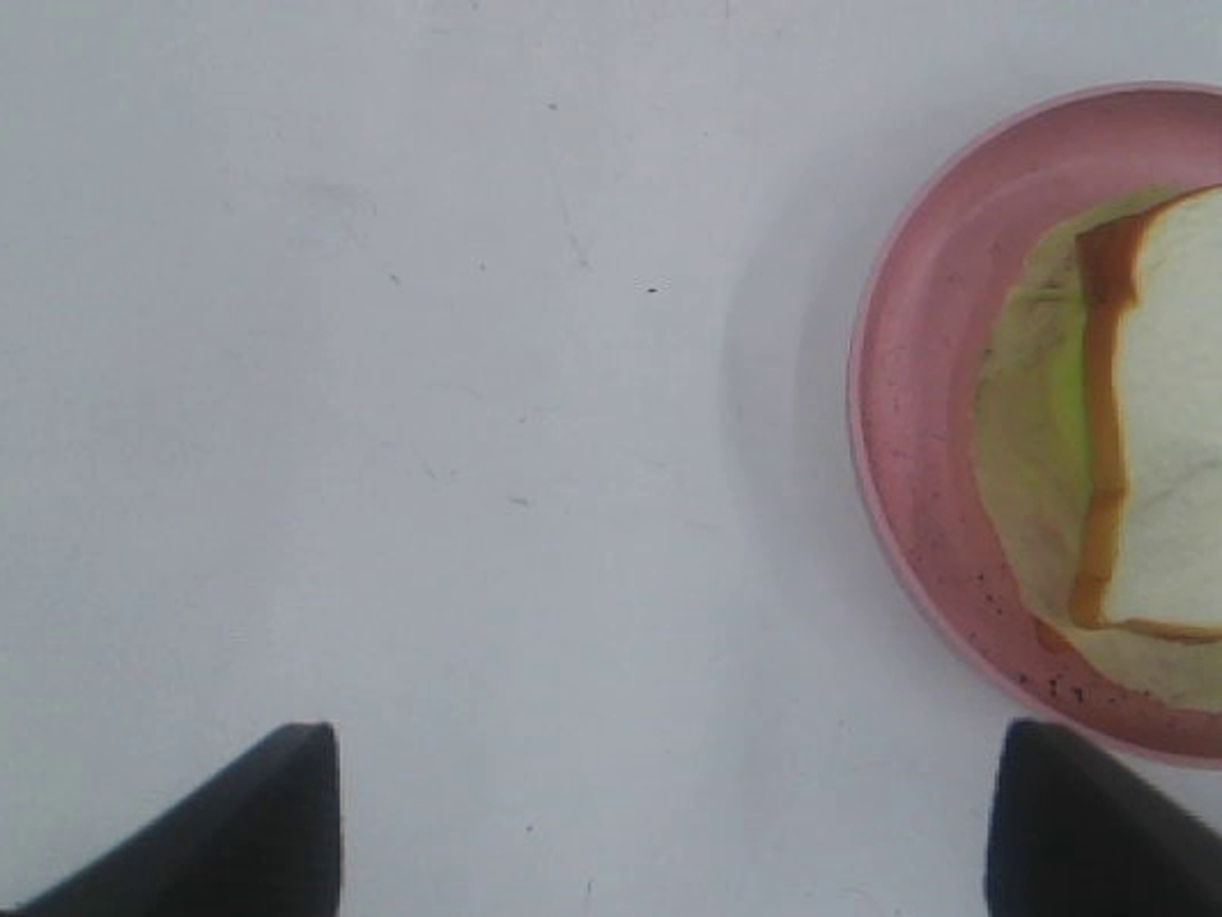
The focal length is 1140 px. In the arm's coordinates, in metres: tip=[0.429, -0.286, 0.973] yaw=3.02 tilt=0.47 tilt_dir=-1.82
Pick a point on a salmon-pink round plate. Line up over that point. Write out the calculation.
Salmon-pink round plate: pixel (1092, 148)
Going straight down, the gripper lands at: (602, 691)
Error right in the picture ≈ 0.155 m
Error up in the picture ≈ 0.173 m
Picture right, in the arm's axes = (cos(yaw), sin(yaw)) = (cos(3.02), sin(3.02)) = (-0.993, 0.121)
Picture up, in the arm's axes = (-sin(yaw), cos(yaw)) = (-0.121, -0.993)
Move = error right × picture right + error up × picture up = 0.155 × (-0.993, 0.121) + 0.173 × (-0.121, -0.993) = (-0.175, -0.153) m
New position = tip + move = (0.429, -0.286) + (-0.175, -0.153) = (0.254, -0.439) m
Distance to move = √((-0.175)² + (-0.153)²) = 0.232 m
Lined up to begin with (within 0.02 m)? 0.232 ≥ 0.02, so no
